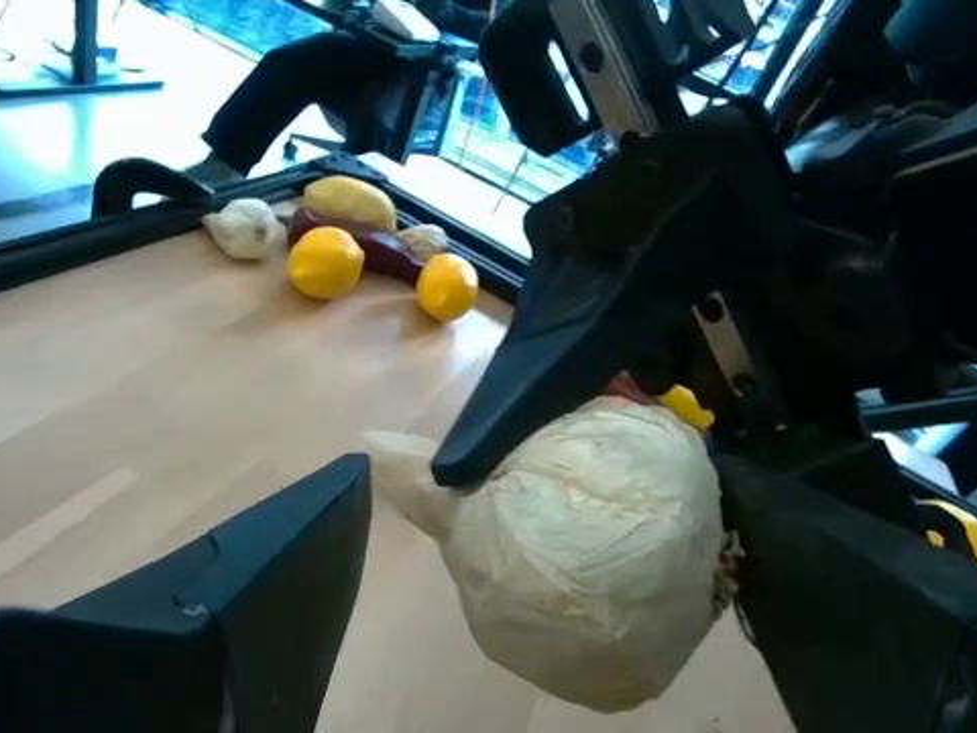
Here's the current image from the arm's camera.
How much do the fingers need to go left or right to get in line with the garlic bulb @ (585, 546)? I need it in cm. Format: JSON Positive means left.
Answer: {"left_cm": -0.3}
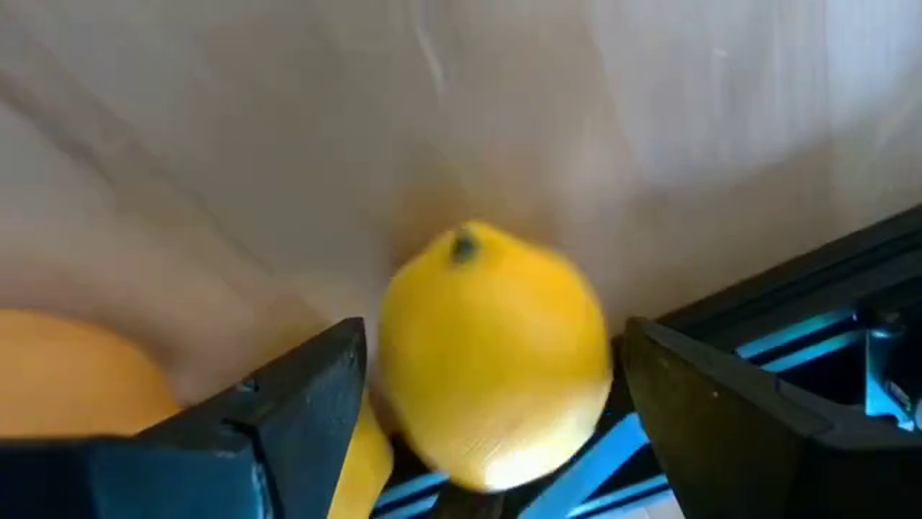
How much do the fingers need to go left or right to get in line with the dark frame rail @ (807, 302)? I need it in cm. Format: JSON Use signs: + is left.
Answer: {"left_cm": -8.3}
